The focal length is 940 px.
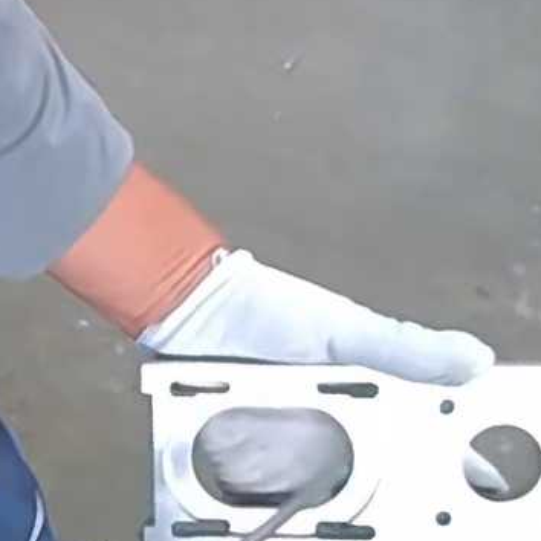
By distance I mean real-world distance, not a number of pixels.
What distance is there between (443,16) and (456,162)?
0.202 metres

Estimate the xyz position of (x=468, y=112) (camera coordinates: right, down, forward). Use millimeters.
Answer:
(238, -191, 1171)

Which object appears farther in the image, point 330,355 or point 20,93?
point 330,355

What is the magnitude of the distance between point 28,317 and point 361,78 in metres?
0.502

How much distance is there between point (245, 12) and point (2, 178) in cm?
87.3

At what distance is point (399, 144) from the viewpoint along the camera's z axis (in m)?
1.162

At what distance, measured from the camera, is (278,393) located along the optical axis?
1.353 feet

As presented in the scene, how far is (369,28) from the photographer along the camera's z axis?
1.200m

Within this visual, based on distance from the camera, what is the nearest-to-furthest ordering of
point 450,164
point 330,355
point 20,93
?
point 20,93, point 330,355, point 450,164

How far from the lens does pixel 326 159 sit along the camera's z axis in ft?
3.806

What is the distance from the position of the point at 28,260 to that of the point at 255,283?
10.1 centimetres

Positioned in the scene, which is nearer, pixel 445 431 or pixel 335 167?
pixel 445 431

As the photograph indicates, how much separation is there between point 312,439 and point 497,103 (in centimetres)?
84.4

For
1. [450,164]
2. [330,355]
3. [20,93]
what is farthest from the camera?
[450,164]

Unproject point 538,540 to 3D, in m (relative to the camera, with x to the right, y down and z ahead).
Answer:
(0.115, 0.116, 0.407)

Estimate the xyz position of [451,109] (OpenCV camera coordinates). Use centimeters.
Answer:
(21.9, -19.5, 117.3)

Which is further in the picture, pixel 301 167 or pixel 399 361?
pixel 301 167

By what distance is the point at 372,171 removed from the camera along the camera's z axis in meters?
1.155

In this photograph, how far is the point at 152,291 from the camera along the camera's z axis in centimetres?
41.6

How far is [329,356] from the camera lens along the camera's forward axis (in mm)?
403

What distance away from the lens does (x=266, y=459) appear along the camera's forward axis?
1.423 feet

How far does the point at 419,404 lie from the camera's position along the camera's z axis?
407mm

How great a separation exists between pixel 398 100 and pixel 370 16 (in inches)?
4.57
